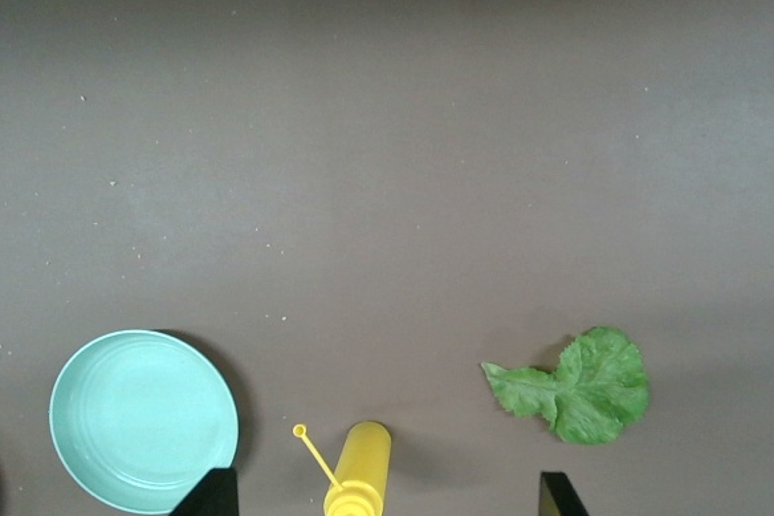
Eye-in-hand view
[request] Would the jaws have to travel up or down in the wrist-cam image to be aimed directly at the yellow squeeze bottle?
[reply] down
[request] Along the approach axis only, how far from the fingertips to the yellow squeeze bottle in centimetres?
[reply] approx. 22.3 cm
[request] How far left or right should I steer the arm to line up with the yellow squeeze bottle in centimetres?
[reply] left 4.4 cm
